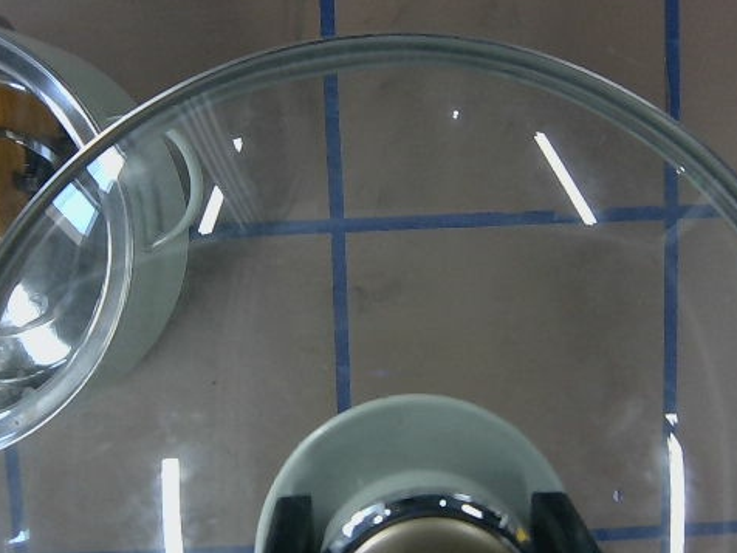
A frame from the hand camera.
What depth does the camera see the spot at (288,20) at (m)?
Somewhere near 0.488 m.

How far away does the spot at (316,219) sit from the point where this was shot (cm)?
About 46.9 cm from the camera.

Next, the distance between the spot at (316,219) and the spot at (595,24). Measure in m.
It's about 0.236 m.

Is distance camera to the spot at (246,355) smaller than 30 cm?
no

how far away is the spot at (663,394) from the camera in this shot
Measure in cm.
48.0 cm from the camera.

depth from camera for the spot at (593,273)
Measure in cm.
46.9 cm, roughly.

